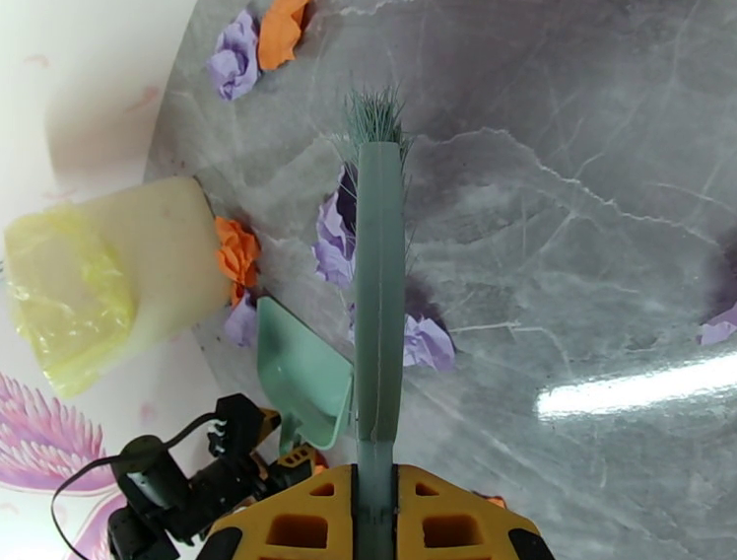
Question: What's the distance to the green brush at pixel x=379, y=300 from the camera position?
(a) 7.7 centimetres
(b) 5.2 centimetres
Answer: (a) 7.7 centimetres

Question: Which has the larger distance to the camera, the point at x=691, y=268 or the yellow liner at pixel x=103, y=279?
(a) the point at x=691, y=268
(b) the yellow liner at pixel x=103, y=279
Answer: (b) the yellow liner at pixel x=103, y=279

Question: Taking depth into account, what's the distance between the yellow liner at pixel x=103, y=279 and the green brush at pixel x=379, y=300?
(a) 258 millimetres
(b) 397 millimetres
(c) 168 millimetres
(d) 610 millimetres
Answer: (b) 397 millimetres

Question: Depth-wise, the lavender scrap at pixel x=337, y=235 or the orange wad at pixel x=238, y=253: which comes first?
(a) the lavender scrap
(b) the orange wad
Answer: (a) the lavender scrap

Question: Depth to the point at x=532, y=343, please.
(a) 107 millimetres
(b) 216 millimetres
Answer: (b) 216 millimetres

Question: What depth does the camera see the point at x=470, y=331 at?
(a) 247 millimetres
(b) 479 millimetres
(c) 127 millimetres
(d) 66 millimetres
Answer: (a) 247 millimetres

